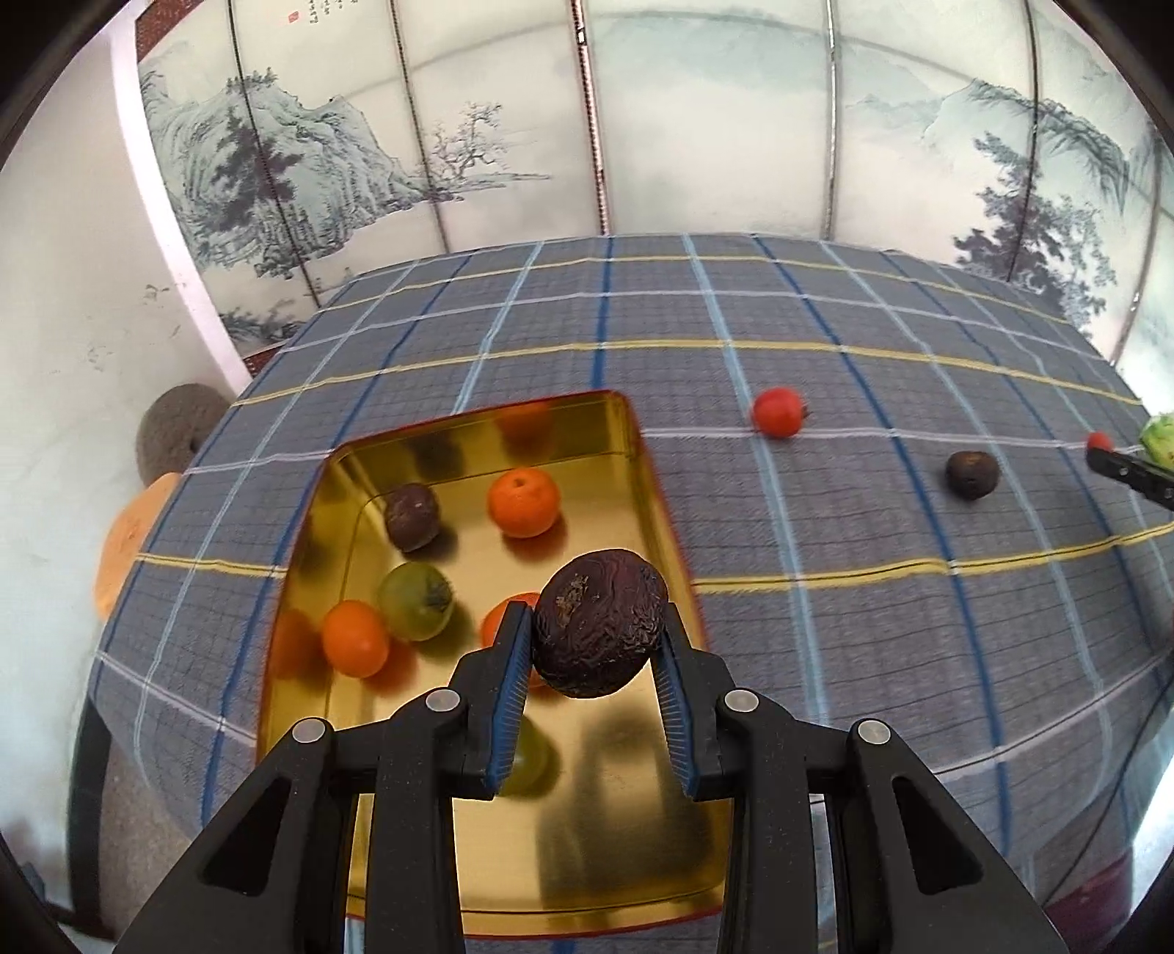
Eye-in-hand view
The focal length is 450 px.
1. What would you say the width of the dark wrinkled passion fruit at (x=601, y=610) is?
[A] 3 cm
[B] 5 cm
[A] 3 cm
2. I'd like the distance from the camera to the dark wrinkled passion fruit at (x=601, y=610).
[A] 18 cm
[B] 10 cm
[B] 10 cm
